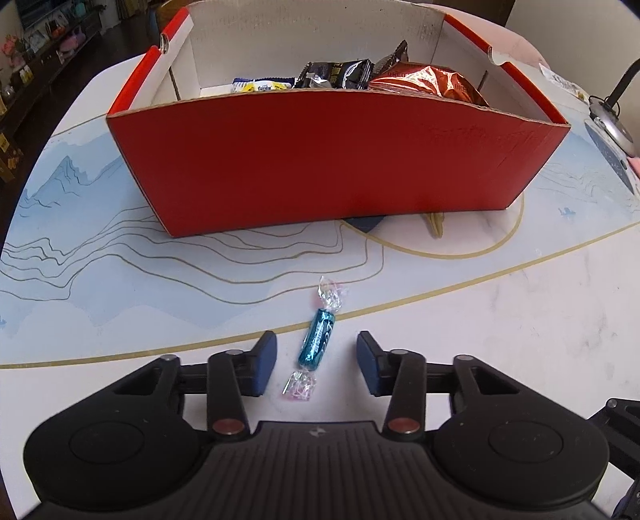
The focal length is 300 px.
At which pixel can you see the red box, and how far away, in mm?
[331,159], 148 mm

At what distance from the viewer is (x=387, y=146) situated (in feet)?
0.465

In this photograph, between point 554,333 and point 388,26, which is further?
point 388,26

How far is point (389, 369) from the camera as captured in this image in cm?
10.5

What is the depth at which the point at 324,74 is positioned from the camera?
8.97 inches

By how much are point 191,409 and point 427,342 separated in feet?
0.478

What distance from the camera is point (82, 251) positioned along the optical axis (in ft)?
0.601

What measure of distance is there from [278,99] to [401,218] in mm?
135

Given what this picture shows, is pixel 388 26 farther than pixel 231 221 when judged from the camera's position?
Yes

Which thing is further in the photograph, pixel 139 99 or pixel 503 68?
pixel 503 68

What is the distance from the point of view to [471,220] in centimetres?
21.9

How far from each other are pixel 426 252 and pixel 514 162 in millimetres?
92

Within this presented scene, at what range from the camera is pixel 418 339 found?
174 mm

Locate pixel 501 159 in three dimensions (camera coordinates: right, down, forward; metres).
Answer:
(0.118, -0.069, 0.157)

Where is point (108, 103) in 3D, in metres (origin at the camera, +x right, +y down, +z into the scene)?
(-0.267, -0.210, 0.272)

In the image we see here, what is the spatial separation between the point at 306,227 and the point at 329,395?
0.110 metres

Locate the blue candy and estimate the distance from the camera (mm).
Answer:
(316,338), 162 mm

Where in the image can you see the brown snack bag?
(432, 81)

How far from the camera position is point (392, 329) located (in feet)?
0.578

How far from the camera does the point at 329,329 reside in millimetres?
169
